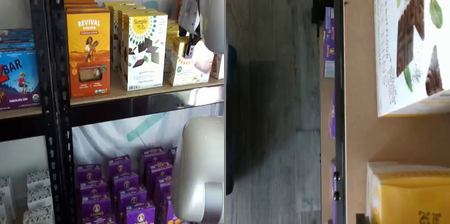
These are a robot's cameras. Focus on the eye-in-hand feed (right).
distance to the spot at (x=285, y=158) minus distance to the tan shelf board near (x=358, y=93): 699 mm
the spot at (x=355, y=75) depth from viewpoint: 253 mm
farther item, the spot at (x=311, y=98) vs the spot at (x=332, y=173): the spot at (x=311, y=98)
the spot at (x=229, y=189) depth from viewpoint: 803 mm
